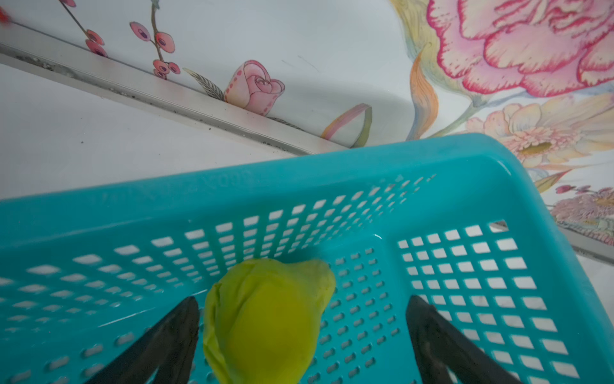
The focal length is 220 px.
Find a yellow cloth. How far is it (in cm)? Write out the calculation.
Pixel: (265, 304)
Edges: (204, 320), (319, 322)
Size in the image = sqrt((319 - 204)**2 + (322 - 320)**2) = 115 px
Actual size ~ 5.5 cm
Depth = focal length * actual size / size in the image = 220 * 5.5 / 115 = 10.5 cm
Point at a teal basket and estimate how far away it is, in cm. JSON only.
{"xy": [425, 218], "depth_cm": 16.3}
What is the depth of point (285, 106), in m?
0.21
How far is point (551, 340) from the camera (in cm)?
11.9
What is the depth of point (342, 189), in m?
0.10
